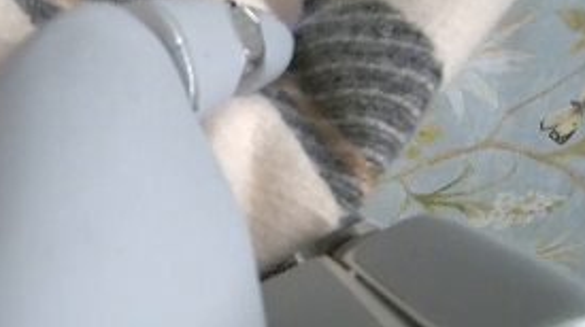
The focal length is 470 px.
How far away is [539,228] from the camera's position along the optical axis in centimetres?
72.2

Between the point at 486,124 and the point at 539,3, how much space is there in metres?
0.128

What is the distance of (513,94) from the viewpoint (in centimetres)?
55.2

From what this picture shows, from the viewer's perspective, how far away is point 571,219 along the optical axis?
71.4cm

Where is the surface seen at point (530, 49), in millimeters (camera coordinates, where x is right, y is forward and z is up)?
(202, 514, 93)

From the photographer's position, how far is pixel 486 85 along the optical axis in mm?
538

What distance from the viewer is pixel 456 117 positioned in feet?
1.845

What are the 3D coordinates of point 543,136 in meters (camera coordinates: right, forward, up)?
(0.248, 0.600, 0.024)

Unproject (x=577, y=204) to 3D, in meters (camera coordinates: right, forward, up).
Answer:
(0.322, 0.692, -0.048)

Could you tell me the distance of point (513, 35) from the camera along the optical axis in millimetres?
501

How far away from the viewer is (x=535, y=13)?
1.602ft

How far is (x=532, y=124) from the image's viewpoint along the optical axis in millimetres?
584

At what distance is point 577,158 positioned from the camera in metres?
0.631
